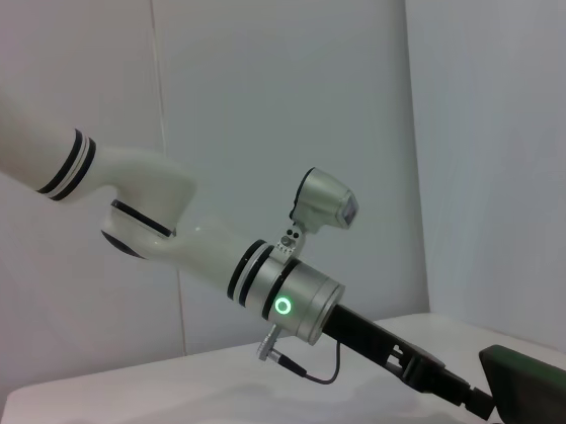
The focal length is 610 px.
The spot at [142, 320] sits 766 mm from the camera.
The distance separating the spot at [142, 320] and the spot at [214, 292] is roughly 96 mm.
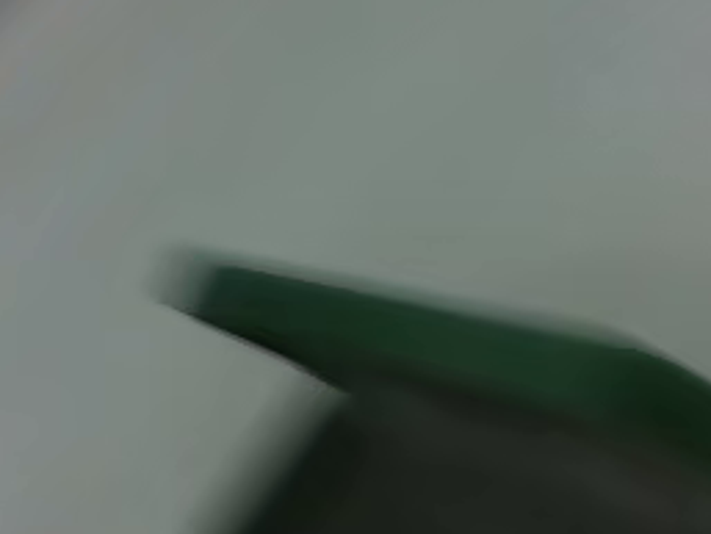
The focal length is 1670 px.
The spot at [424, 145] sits 627 mm from the camera.
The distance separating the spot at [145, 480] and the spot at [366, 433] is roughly 101 mm.
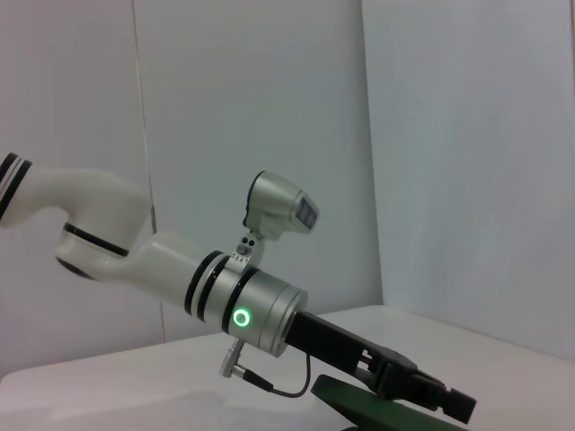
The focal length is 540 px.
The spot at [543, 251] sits 614 mm from the camera.
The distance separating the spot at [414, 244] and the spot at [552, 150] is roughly 279 mm.
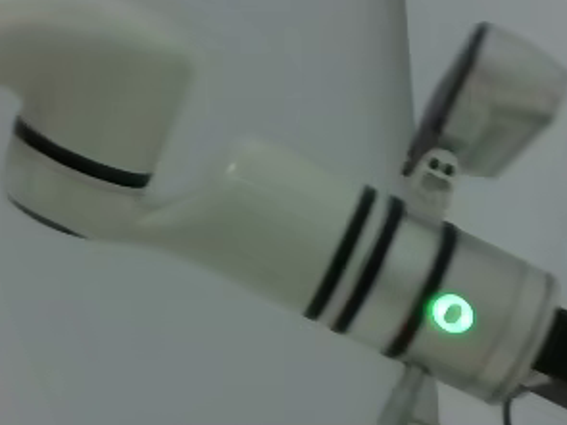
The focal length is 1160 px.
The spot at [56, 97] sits 391 mm from the camera.
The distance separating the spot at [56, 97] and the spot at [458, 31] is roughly 501 mm.
